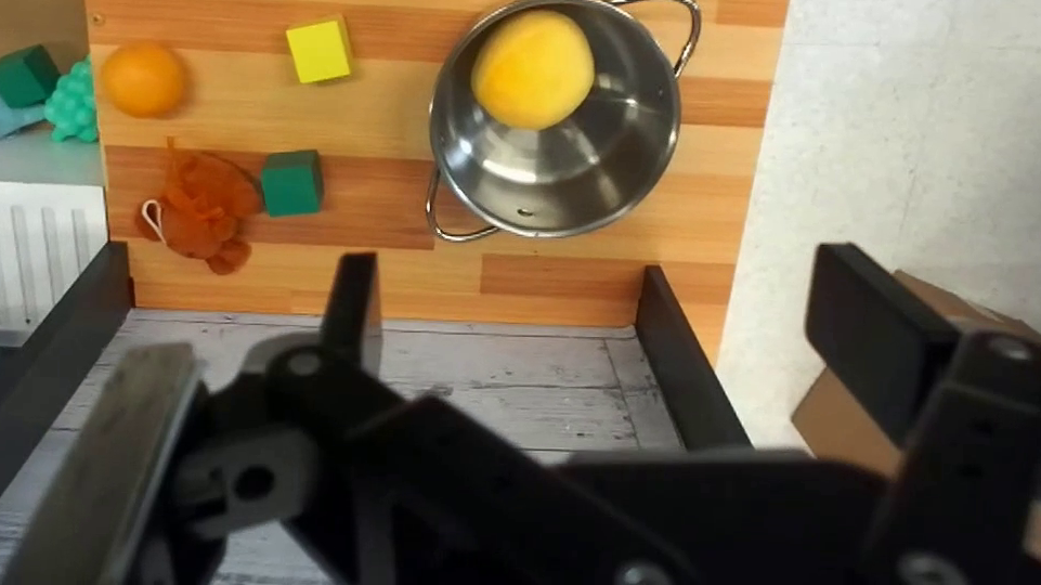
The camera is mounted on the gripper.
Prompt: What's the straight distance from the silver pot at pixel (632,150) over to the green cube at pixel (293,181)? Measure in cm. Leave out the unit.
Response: 19

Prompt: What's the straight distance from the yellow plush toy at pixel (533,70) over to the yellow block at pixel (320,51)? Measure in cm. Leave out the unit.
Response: 11

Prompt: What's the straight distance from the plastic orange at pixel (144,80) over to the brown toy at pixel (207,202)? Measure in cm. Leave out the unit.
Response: 8

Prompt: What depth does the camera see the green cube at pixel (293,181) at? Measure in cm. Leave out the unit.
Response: 44

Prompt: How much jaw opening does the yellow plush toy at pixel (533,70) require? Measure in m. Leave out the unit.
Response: 0.07

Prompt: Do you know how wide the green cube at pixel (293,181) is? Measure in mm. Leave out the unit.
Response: 34

